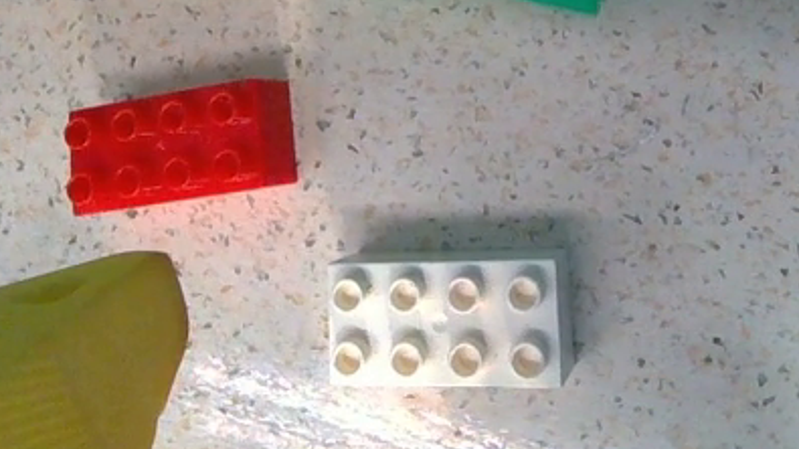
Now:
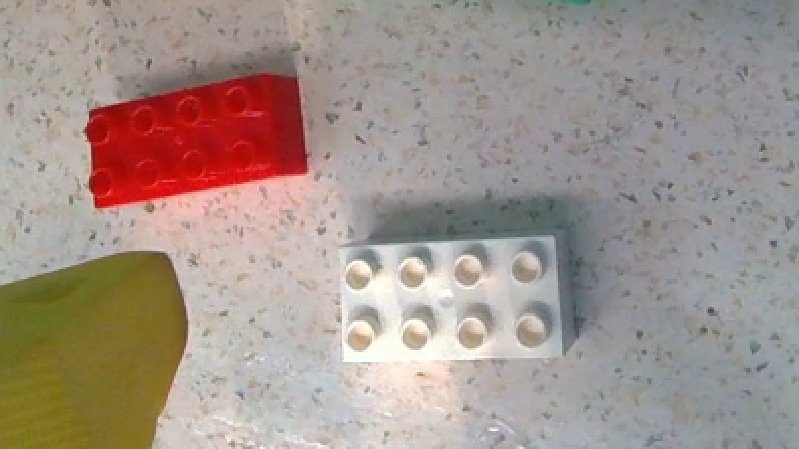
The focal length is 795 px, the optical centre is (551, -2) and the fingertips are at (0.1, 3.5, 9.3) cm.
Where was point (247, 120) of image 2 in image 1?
[234, 127]
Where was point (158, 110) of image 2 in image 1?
[140, 114]
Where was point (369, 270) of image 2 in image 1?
[358, 290]
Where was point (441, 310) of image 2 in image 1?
[434, 334]
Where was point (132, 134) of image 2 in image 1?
[113, 139]
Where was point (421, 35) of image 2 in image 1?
[418, 41]
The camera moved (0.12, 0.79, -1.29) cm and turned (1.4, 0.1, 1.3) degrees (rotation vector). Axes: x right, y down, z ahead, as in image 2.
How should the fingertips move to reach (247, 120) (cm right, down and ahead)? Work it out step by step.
Match in image 1: (234, 127)
Lens distortion: small
Without the rotation = (234, 127) rotated by (-1.4, -0.1, -1.3) degrees = (234, 154)
Disparity in y = 154 - 120 = 34 px
Pixels from centre = 154 - (-2) = 156 px
Depth = (focal length × move down - pixels from centre × move ahead) / disparity = (795 × 0.79 - 156 × (-1.29)) / 34 = (628.05 - (-201.24)) / 34 = 829.29 / 34 = 24.4 cm
Right of the camera = (x - centre x) × depth / focal length = (247 - 551) × 24.4 / 795 = -9.3 cm
Down from the camera = (y - centre y) × depth / focal length = (120 - (-2)) × 24.4 / 795 = 3.7 cm
From the fingertips = (right, down, depth) - fingertips = (-9.3, 3.7, 24.4) - (0.1, 3.5, 9.3) = (-9.4, 0.2, 15.1) cm
Between the fingers? no
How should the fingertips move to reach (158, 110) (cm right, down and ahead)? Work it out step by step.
Match in image 1: (140, 114)
Lens distortion: small
Without the rotation = (140, 114) rotated by (-1.4, -0.1, -1.3) degrees = (140, 143)
Disparity in y = 143 - 110 = 33 px
Pixels from centre = 143 - (-2) = 145 px
Depth = (focal length × move down - pixels from centre × move ahead) / disparity = (795 × 0.79 - 145 × (-1.29)) / 33 = (628.05 - (-187.05)) / 33 = 815.1 / 33 = 24.7 cm
Right of the camera = (x - centre x) × depth / focal length = (158 - 551) × 24.7 / 795 = -12.2 cm
Down from the camera = (y - centre y) × depth / focal length = (110 - (-2)) × 24.7 / 795 = 3.5 cm
From the fingertips = (right, down, depth) - fingertips = (-12.2, 3.5, 24.7) - (0.1, 3.5, 9.3) = (-12.3, 0.0, 15.4) cm
Between the fingers? no
